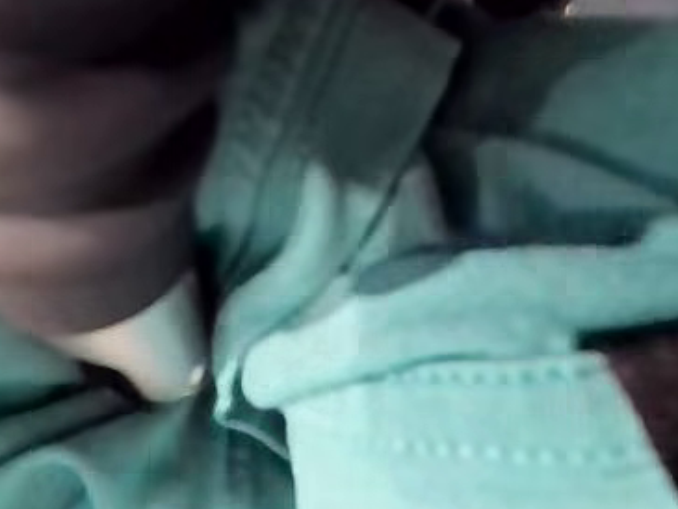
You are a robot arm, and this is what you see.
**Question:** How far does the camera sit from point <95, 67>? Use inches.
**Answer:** The camera is 2.3 inches from point <95, 67>.

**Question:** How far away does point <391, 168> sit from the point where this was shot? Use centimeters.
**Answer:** 7.9 centimeters, roughly.

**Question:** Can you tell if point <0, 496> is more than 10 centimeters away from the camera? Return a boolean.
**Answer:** False

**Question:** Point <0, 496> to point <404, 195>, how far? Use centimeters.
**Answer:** My estimate is 6.7 centimeters.

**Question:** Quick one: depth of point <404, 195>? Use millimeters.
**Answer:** Its depth is about 77 millimeters.

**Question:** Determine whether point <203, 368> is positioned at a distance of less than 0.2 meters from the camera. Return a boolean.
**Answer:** True

